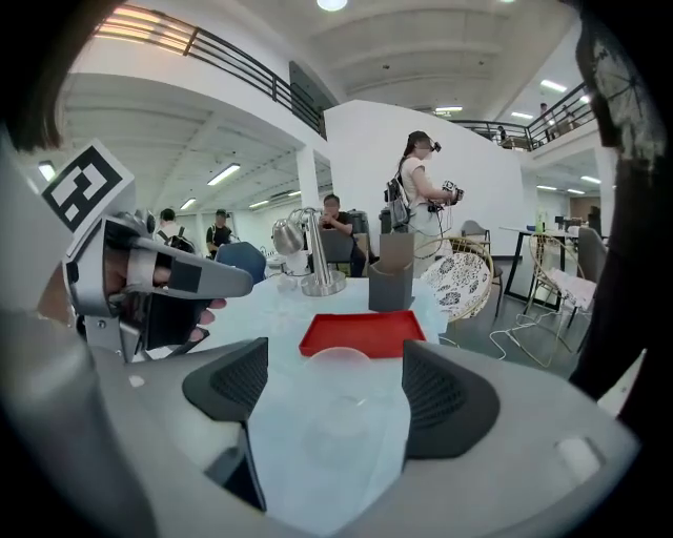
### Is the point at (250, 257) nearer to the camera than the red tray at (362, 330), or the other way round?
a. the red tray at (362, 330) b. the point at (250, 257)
a

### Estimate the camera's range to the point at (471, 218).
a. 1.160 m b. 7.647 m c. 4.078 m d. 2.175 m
d

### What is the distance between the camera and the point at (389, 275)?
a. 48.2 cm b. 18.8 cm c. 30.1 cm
c

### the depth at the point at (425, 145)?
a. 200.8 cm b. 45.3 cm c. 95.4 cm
c

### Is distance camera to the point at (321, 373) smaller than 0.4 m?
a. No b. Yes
b

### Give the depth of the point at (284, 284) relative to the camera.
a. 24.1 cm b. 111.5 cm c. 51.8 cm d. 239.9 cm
c

